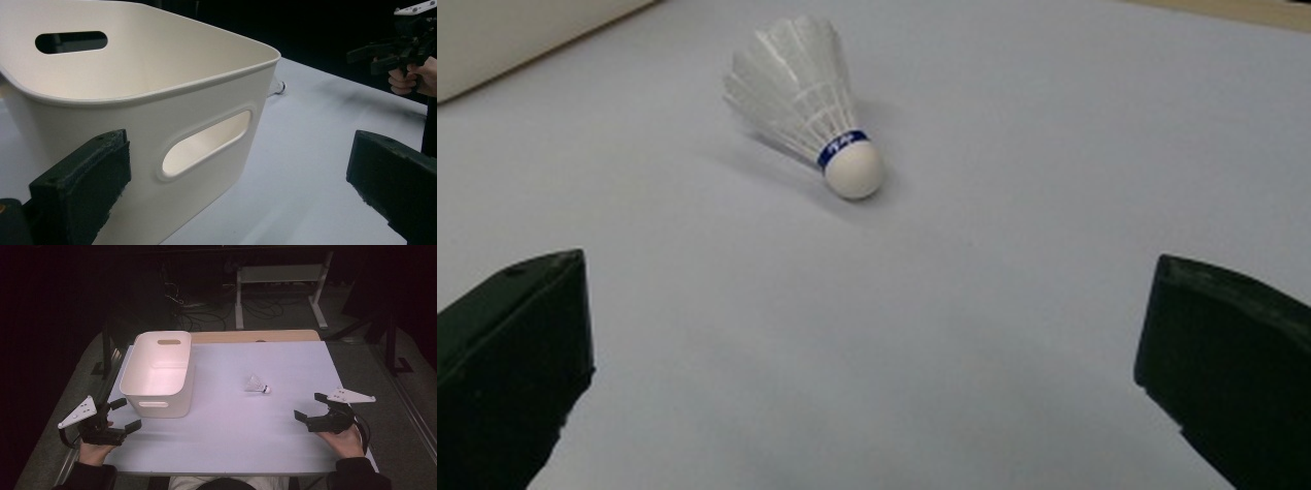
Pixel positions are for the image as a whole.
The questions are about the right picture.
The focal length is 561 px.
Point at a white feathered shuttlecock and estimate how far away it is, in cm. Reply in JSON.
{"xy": [808, 111], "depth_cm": 23.8}
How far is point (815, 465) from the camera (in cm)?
15.8
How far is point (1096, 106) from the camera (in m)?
0.27
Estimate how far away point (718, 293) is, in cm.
21.0
